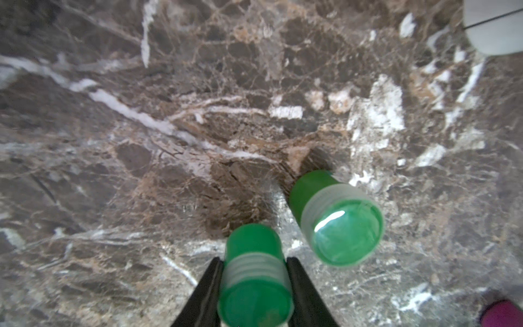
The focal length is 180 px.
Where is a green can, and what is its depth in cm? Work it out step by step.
Location: (338, 217)
Opposite edges: (304, 234), (369, 197)
Span in pixels = sqrt((369 - 304)**2 + (234 - 197)**2) = 75 px
True span ~ 3.2 cm
Depth = focal length * true span / span in pixels = 180 * 3.2 / 75 = 7.7 cm
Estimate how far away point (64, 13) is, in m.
0.074
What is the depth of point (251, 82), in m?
0.088
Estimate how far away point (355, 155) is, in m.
0.104
